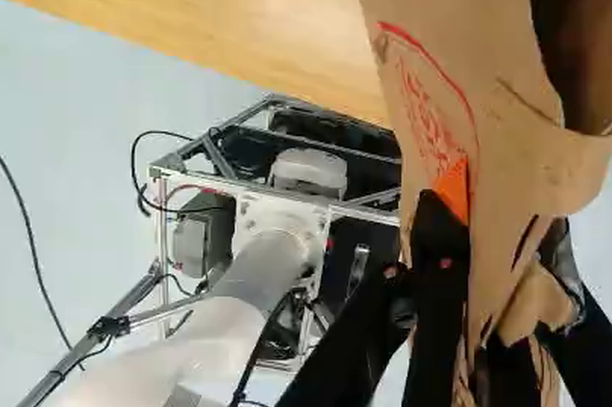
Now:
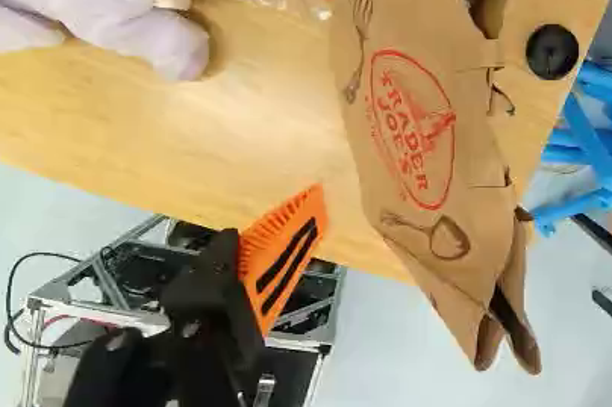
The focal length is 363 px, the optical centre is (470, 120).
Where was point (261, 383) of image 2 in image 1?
[357, 251]
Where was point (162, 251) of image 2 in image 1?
[265, 135]
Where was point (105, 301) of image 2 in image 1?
[217, 173]
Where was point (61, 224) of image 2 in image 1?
[179, 115]
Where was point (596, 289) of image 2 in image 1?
out of view
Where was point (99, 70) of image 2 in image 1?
out of view
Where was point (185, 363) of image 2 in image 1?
on the gripper
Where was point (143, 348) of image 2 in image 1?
on the gripper
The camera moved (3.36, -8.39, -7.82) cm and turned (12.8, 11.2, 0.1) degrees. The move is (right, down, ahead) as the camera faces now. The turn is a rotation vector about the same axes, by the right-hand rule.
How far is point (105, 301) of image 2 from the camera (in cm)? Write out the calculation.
Same point in image 1: (217, 173)
Lens distortion: too large to triangulate
Depth by eye ~ 67.5 cm
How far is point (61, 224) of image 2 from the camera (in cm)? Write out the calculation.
Same point in image 1: (179, 115)
Lens distortion: too large to triangulate
Depth by eye ~ 107.7 cm
